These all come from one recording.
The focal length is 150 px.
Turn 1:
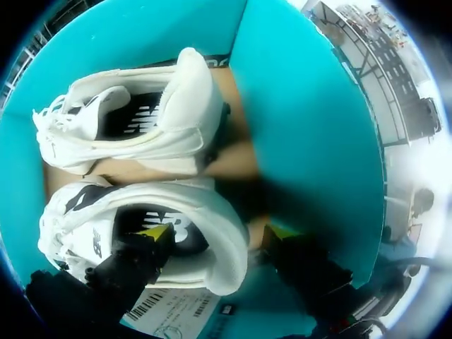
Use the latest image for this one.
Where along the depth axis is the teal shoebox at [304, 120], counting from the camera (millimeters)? 86 millimeters
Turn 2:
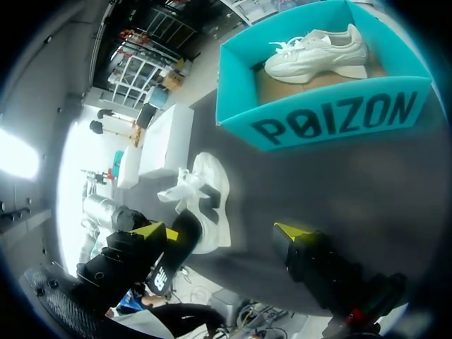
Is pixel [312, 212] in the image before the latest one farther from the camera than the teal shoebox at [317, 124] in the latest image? No
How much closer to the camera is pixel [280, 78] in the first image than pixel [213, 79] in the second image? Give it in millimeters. 1889 millimeters
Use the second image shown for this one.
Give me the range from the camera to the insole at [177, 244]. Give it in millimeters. 314 millimeters
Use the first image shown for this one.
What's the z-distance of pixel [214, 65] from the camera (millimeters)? 180 millimeters
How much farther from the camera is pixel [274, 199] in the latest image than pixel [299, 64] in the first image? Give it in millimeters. 242 millimeters
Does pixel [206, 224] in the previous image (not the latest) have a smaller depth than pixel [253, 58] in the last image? Yes
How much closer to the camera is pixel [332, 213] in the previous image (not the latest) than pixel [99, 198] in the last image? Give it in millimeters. 295 millimeters
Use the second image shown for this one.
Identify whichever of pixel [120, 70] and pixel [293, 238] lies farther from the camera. Pixel [120, 70]
